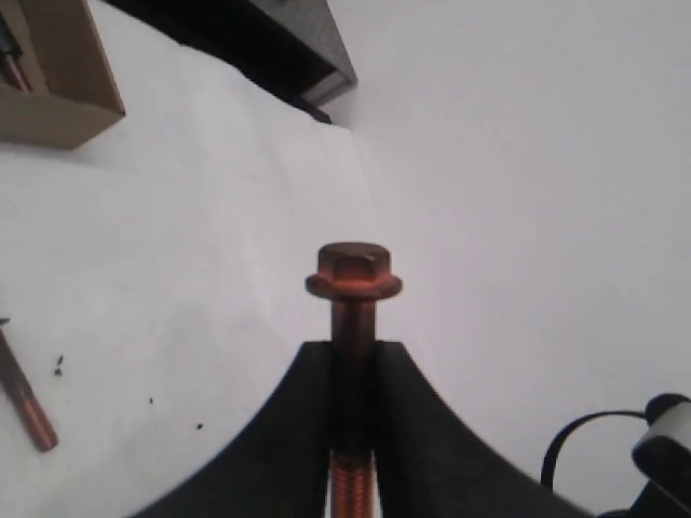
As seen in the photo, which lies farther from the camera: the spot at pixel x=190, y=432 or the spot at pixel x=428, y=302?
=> spot at pixel x=428, y=302
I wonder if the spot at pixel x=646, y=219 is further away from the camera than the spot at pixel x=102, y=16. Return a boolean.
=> true
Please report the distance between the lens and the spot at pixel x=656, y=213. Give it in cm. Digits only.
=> 65.3
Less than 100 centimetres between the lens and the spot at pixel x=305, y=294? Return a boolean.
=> true
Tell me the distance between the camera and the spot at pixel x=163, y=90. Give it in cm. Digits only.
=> 46.6
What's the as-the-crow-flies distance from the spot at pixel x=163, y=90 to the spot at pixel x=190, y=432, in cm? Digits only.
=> 28.9
